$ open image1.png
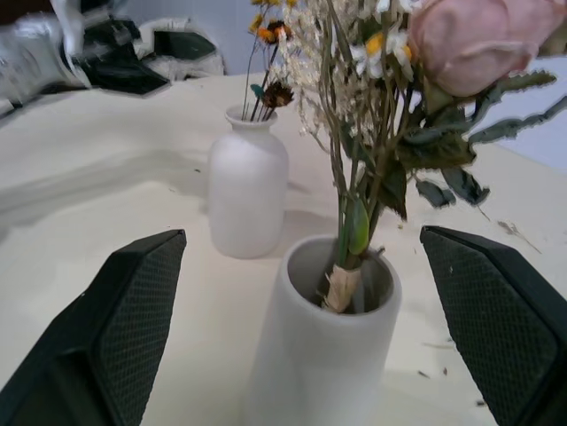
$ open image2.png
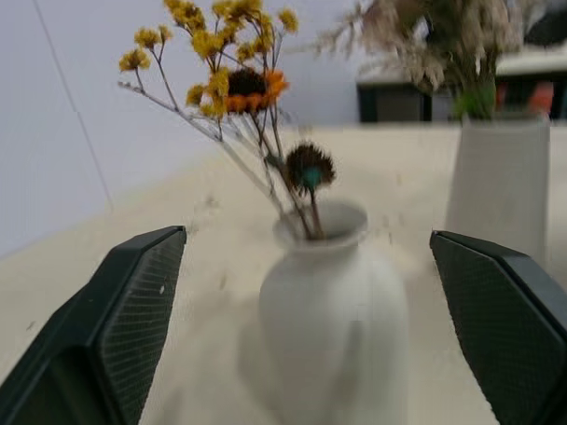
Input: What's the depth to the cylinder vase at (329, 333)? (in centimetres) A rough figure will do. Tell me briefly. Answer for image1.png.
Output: The cylinder vase at (329, 333) sits about 15 centimeters away.
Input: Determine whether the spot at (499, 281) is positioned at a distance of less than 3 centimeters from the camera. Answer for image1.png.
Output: no
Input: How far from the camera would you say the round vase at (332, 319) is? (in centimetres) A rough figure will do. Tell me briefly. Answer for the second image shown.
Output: Looks like 17 centimeters.
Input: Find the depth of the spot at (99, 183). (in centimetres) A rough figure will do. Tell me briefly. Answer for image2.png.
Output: That's 62 centimeters.
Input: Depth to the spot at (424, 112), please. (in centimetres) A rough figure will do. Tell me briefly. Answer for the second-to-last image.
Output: The depth is 13 centimeters.
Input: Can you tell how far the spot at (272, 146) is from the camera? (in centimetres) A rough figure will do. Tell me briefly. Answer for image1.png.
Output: Roughly 30 centimeters.
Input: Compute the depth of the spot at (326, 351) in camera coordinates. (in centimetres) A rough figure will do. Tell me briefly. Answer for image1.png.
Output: The depth is 15 centimeters.
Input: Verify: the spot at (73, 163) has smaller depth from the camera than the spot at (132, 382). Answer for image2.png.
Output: no
